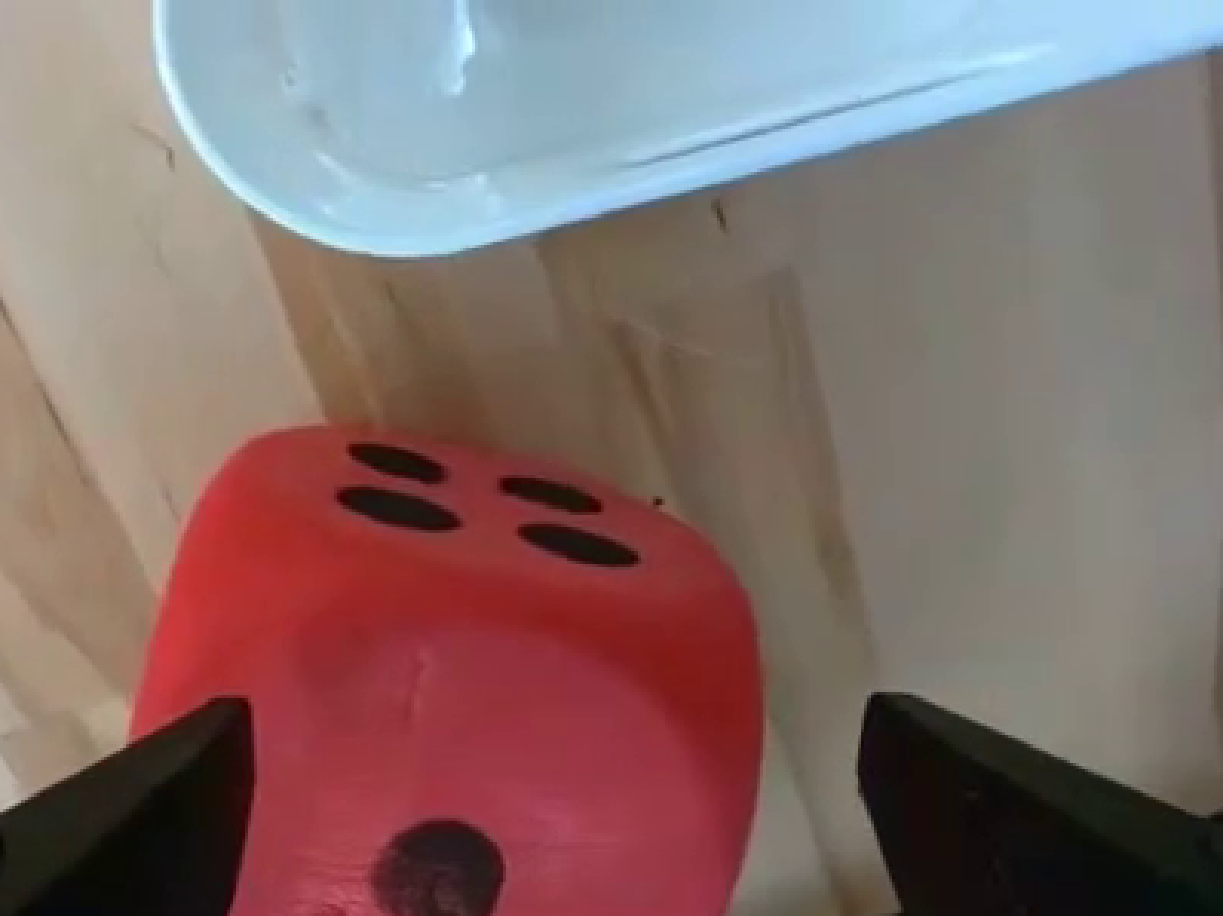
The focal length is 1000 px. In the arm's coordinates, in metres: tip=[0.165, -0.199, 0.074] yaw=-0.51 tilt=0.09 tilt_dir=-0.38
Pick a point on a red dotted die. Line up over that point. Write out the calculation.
Red dotted die: at (455, 801)
Going straight down, the gripper lands at: (566, 725)
Error right in the picture ≈ -0.012 m
Error up in the picture ≈ -0.009 m
Picture right, in the arm's axes = (cos(yaw), sin(yaw)) = (cos(-0.51), sin(-0.51)) = (0.873, -0.488)
Picture up, in the arm's axes = (-sin(yaw), cos(yaw)) = (0.488, 0.873)
Move = error right · picture right + error up · picture up = -0.012 · (0.873, -0.488) + (-0.009) · (0.488, 0.873) = (-0.015, -0.002) m
Goal = tip + move = (0.165, -0.199) + (-0.015, -0.002) = (0.150, -0.201) m
Distance to move = √((-0.015)² + (-0.002)²) = 0.015 m
Lined up already (within 0.02 m)? 0.015 < 0.02, so yes
